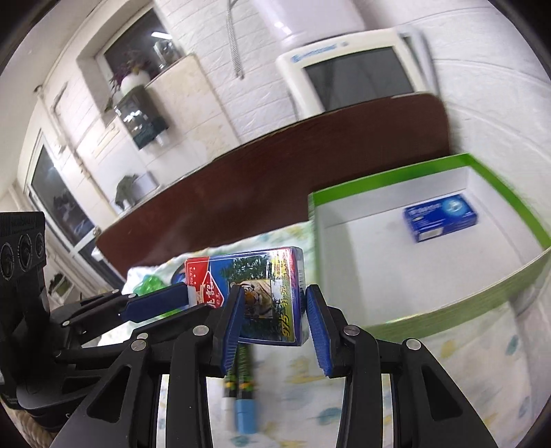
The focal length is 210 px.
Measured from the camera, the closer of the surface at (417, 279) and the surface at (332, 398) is the surface at (332, 398).
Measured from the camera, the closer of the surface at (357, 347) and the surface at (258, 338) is the surface at (357, 347).
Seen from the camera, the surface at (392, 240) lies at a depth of 10.1 inches.
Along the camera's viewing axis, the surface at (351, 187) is 11.0 inches out.
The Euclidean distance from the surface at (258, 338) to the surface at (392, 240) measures 8.9 inches.
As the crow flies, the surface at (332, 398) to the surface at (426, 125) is 13.9 inches.
